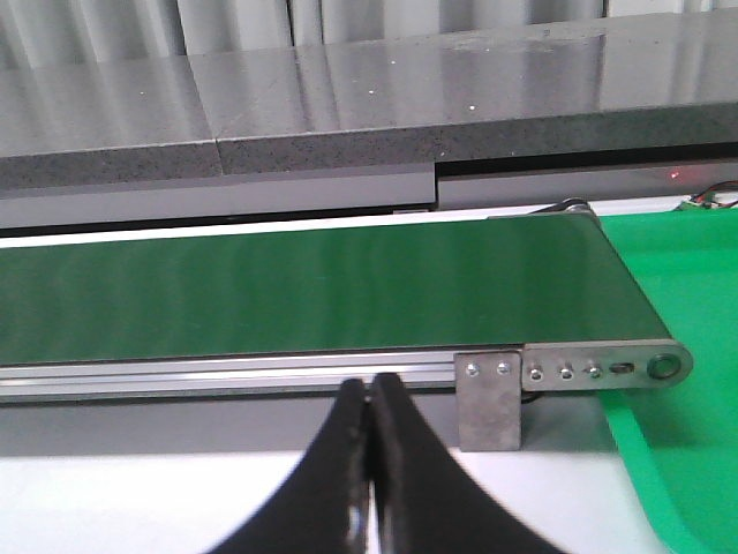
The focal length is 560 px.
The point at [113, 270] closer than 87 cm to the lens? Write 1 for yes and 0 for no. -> 1
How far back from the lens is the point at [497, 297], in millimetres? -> 331 mm
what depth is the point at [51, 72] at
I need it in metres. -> 1.038 m
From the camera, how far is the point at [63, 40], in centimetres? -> 107.1 cm
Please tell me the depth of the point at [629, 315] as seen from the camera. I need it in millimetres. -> 303 mm
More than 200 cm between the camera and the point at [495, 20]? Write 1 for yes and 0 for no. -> 0
